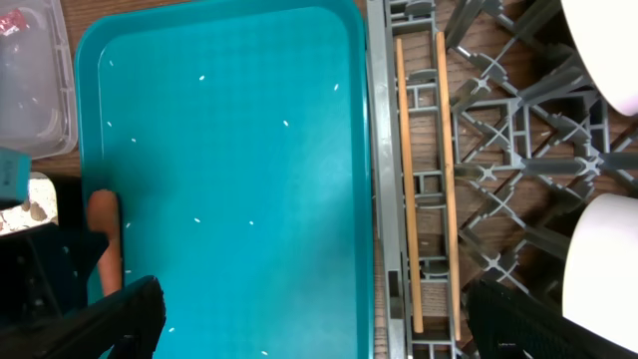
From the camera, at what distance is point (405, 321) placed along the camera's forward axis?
0.198m

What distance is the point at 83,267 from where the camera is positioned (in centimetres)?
27.5

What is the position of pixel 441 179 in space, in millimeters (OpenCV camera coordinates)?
(103, 1, 266)

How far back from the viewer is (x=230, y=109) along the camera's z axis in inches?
12.35

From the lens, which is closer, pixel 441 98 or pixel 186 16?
pixel 441 98

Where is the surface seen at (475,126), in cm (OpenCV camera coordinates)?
(12.5, -4.1, 25.4)

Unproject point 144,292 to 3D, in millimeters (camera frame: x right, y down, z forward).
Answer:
(-46, 30, 85)

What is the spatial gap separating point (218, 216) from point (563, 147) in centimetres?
30.5

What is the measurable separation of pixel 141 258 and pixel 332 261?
20.7 centimetres

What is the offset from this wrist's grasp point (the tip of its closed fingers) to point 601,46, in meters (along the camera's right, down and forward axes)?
(0.139, -0.099, 0.061)

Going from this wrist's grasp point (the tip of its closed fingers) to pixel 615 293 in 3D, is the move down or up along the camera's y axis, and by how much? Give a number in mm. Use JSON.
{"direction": "down", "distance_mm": 23}

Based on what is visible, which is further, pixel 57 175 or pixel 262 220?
pixel 57 175

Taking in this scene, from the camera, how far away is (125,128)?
340 mm

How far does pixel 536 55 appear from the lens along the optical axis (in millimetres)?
250

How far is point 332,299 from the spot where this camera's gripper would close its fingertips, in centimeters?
22.0

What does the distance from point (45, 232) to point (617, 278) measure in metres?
0.350

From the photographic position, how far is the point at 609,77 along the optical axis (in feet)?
0.530

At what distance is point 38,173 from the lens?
34.4 cm

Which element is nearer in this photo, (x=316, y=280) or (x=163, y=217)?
(x=316, y=280)

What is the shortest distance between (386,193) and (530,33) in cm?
17.0

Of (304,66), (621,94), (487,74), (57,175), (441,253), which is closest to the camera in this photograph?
(621,94)

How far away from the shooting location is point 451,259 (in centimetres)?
25.1

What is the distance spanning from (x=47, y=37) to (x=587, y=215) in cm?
50.9

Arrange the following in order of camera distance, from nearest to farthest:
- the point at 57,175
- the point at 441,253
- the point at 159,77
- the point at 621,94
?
the point at 621,94, the point at 441,253, the point at 159,77, the point at 57,175

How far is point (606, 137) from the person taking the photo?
233mm

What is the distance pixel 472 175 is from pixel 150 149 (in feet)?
0.992

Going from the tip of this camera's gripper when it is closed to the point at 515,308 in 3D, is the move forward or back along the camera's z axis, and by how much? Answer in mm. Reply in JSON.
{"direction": "back", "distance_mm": 20}
